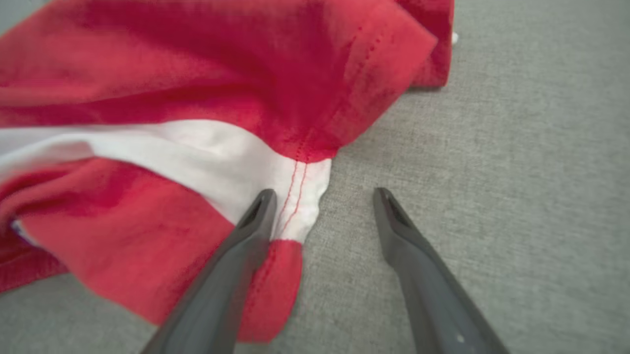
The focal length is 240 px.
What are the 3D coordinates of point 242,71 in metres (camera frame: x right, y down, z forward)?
(-0.029, -0.042, 0.096)

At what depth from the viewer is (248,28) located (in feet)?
0.270

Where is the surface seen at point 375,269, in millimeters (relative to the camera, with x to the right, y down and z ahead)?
(22, 34, 89)

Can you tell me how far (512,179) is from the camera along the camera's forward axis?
0.098 m

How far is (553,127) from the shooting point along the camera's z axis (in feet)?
0.358

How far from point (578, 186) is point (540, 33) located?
12.5 cm

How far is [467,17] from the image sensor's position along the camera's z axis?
17.4cm

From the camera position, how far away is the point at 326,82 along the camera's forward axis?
9.2 cm

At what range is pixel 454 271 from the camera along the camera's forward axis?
84 millimetres

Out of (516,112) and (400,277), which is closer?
(400,277)

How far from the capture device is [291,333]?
0.083 metres

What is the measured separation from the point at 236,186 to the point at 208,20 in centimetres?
6.0

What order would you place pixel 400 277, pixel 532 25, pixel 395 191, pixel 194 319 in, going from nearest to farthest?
pixel 194 319 < pixel 400 277 < pixel 395 191 < pixel 532 25

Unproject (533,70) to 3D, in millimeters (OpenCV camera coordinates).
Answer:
(123, -61, 132)

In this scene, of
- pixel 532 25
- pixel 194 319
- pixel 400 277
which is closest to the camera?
pixel 194 319

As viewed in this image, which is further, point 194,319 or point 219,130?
point 219,130

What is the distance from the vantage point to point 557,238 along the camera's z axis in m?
0.084

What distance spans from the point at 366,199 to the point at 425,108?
2.41 inches

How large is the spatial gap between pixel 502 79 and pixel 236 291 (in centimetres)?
16.3

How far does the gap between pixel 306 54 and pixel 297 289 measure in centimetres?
8.5

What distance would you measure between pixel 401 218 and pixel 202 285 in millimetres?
67

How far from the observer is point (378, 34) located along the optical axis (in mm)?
79

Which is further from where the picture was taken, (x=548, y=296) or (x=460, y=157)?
(x=460, y=157)
